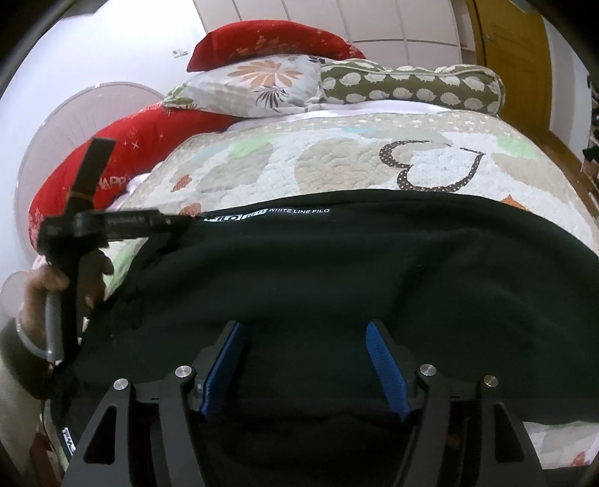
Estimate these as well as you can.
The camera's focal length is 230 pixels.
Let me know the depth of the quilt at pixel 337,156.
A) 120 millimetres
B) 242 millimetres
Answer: B) 242 millimetres
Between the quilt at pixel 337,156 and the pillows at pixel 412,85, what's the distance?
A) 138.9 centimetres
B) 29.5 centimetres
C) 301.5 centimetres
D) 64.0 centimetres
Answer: B) 29.5 centimetres
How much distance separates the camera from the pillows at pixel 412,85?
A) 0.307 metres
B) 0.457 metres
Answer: A) 0.307 metres
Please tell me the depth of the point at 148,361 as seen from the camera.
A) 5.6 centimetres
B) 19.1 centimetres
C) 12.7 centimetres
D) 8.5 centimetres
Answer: C) 12.7 centimetres
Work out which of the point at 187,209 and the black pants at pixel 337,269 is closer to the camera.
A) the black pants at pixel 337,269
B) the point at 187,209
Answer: A) the black pants at pixel 337,269
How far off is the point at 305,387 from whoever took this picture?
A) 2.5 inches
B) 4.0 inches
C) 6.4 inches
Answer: B) 4.0 inches
